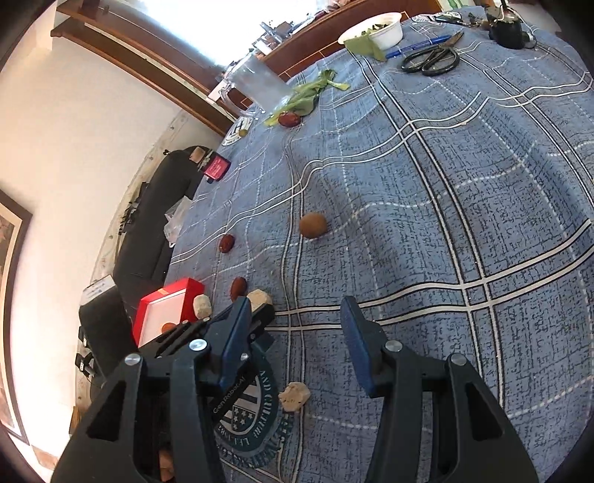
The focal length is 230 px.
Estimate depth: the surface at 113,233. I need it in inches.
It's 43.2 inches away.

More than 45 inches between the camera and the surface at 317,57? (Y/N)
N

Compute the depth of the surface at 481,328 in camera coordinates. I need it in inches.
That's 3.6 inches.

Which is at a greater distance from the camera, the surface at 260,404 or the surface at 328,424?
Looks like the surface at 260,404.

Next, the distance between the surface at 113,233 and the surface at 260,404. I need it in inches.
They're about 57.1 inches apart.

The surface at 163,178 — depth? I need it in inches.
The surface at 163,178 sits about 45.5 inches away.

